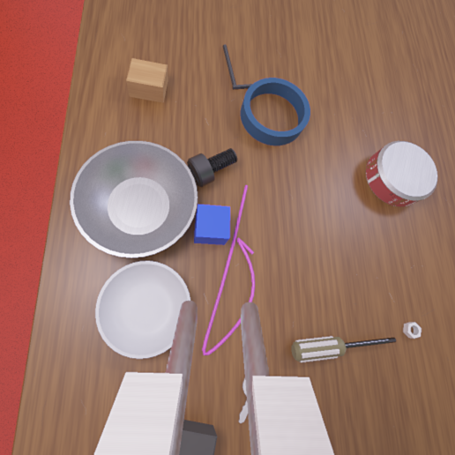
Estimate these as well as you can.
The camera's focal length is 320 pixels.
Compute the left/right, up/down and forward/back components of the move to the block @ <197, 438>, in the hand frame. left by 2.1 cm, then down by 19.2 cm, then forward by 9.0 cm
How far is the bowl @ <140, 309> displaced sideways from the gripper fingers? left by 8.8 cm
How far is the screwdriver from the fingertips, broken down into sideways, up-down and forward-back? right by 11.5 cm, then down by 15.0 cm, then forward by 15.9 cm
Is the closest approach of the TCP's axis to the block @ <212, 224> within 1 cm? no
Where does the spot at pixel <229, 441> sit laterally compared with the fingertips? right by 0.8 cm
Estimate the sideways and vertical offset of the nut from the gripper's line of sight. right by 23.2 cm, then down by 15.6 cm
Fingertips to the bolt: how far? ~25.2 cm
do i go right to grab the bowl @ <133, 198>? no
